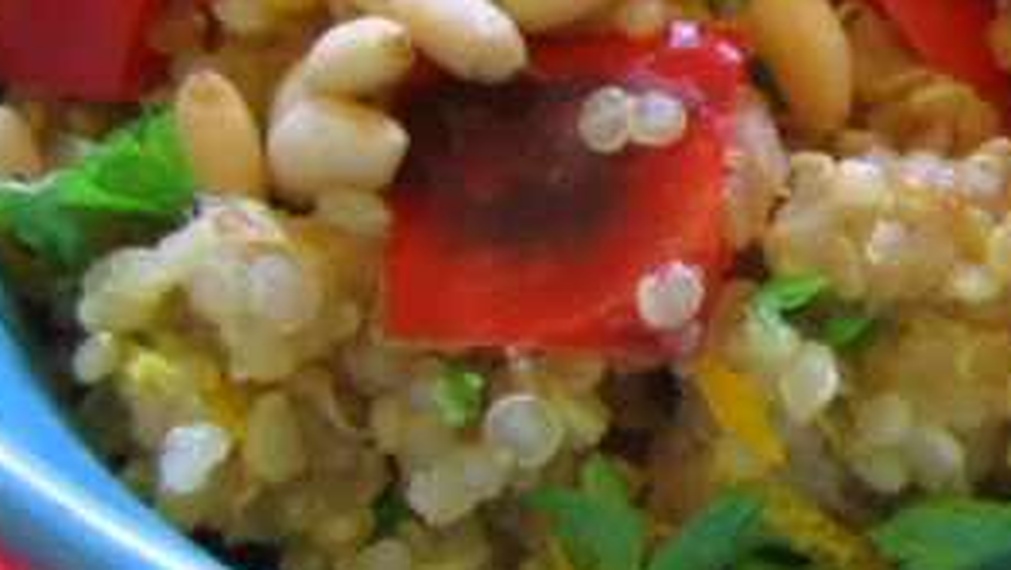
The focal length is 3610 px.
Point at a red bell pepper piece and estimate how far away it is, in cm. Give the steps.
Position in the image: (558, 198)
Opposite edges: (385, 317), (744, 69)
Size in the image = sqrt((744 - 385)**2 + (317 - 69)**2) = 436 px
Actual size ~ 2.8 cm
Distance = focal length * actual size / size in the image = 3610 * 2.8 / 436 = 23.2 cm
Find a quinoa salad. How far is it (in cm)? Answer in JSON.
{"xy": [927, 25], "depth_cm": 23.8}
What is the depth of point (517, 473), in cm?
22.7
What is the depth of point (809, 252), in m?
0.226
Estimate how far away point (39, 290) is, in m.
0.242
